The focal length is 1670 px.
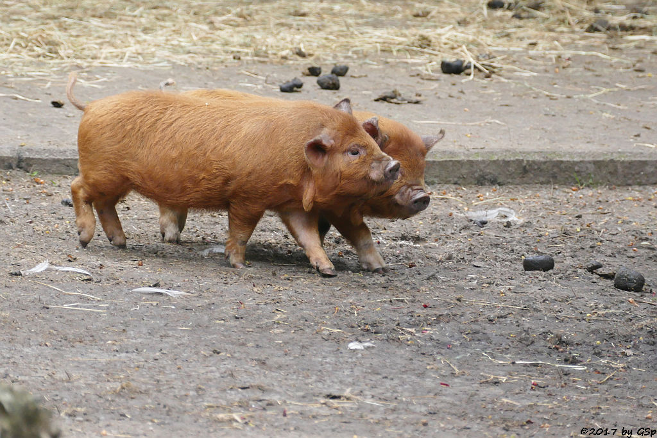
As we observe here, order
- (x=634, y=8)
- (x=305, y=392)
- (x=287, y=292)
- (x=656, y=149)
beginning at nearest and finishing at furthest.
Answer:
(x=305, y=392) → (x=287, y=292) → (x=656, y=149) → (x=634, y=8)

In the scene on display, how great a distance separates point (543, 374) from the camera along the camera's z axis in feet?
24.1

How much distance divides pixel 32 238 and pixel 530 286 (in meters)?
3.20

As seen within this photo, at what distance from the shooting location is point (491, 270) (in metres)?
10.6

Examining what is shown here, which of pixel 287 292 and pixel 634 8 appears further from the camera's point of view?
pixel 634 8

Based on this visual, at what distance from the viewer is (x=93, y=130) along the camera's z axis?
1037 centimetres

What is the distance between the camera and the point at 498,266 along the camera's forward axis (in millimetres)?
10906

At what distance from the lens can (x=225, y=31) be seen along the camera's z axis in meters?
22.7

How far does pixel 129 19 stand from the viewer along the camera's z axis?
923 inches

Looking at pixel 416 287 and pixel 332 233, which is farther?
pixel 332 233

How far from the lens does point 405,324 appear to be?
325 inches

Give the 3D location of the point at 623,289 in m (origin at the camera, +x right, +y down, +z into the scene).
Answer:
(1.74, 0.42, 9.86)

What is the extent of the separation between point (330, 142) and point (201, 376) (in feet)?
10.3

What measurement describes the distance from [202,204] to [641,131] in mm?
7535

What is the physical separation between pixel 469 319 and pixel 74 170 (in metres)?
5.62

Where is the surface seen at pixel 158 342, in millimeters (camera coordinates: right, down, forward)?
(-750, 545, 7383)

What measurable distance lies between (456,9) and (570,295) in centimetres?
1793

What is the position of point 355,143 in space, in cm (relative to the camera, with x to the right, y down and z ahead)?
(16, -43, 967)

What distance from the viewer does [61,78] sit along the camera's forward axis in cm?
1777

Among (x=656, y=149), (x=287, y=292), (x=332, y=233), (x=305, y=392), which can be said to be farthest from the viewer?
(x=656, y=149)

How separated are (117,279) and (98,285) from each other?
0.25 m

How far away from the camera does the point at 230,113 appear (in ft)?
33.9

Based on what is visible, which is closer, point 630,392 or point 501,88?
point 630,392
